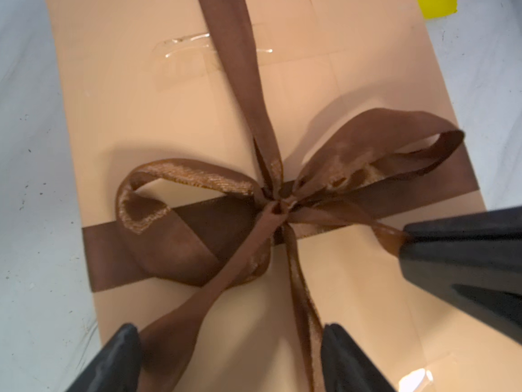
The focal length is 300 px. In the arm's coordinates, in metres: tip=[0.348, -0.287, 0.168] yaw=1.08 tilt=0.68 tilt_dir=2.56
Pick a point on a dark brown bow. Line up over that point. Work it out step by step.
Dark brown bow: at (279, 207)
Spot straight below the gripper: (233, 330)
Error right in the image ≈ 0.016 m
Error up in the image ≈ 0.039 m
Image right, in the arm's axes = (cos(yaw), sin(yaw)) = (cos(1.08), sin(1.08)) = (0.471, 0.882)
Image up, in the arm's axes = (-sin(yaw), cos(yaw)) = (-0.882, 0.471)
Move = error right * image right + error up * image up = 0.016 * (0.471, 0.882) + 0.039 * (-0.882, 0.471) = (-0.027, 0.032) m
Goal = tip + move = (0.348, -0.287) + (-0.027, 0.032) = (0.321, -0.255) m
Distance to move = sqrt((-0.027)^2 + 0.032^2) = 0.042 m
Already lined up (within 0.02 m)? 0.042 >= 0.02, so no
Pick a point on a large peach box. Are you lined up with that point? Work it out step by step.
Large peach box: at (137, 90)
Spot straight below the gripper: (233, 330)
Error right in the image ≈ -0.037 m
Error up in the image ≈ 0.081 m
Image right, in the arm's axes = (cos(yaw), sin(yaw)) = (cos(1.08), sin(1.08)) = (0.471, 0.882)
Image up, in the arm's axes = (-sin(yaw), cos(yaw)) = (-0.882, 0.471)
Move = error right * image right + error up * image up = -0.037 * (0.471, 0.882) + 0.081 * (-0.882, 0.471) = (-0.089, 0.006) m
Goal = tip + move = (0.348, -0.287) + (-0.089, 0.006) = (0.259, -0.281) m
Distance to move = sqrt((-0.089)^2 + 0.006^2) = 0.089 m
Lined up (within 0.02 m)? 0.089 >= 0.02, so no
